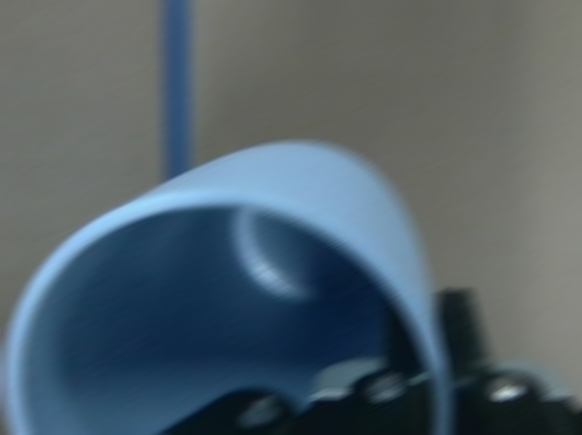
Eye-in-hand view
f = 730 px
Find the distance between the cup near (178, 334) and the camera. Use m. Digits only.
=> 0.197
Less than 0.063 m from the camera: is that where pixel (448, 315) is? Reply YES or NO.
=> NO
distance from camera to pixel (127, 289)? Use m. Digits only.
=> 0.181
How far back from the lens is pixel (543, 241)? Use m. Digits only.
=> 0.326
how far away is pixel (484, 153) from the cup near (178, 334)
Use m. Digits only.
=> 0.168
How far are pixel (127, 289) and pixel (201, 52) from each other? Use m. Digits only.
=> 0.112
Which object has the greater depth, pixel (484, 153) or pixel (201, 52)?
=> pixel (484, 153)
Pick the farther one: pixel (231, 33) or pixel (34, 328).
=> pixel (231, 33)
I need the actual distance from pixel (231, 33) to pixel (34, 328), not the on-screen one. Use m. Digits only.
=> 0.152
